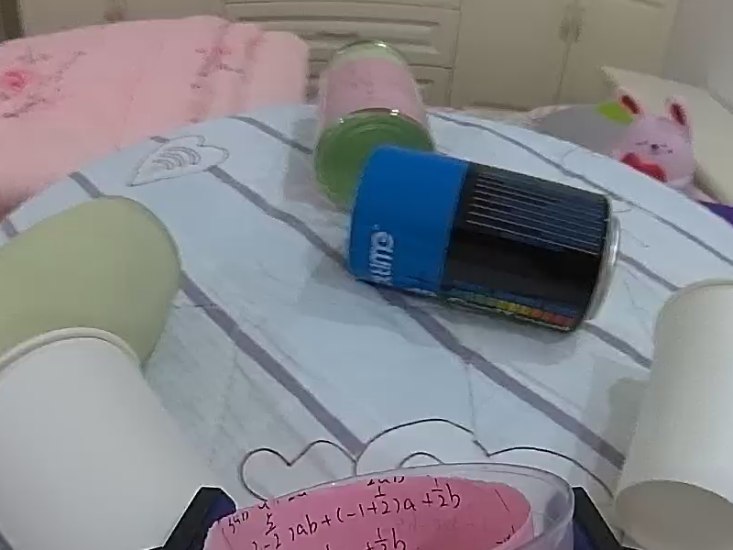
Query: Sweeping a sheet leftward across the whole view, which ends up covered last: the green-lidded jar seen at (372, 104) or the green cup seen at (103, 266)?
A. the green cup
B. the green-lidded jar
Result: A
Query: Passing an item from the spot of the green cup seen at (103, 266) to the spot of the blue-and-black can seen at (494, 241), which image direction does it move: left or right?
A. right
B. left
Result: A
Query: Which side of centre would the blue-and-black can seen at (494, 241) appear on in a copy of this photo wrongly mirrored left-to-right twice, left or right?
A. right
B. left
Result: A
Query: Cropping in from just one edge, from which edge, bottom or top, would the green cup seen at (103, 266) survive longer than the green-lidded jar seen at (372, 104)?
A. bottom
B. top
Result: B
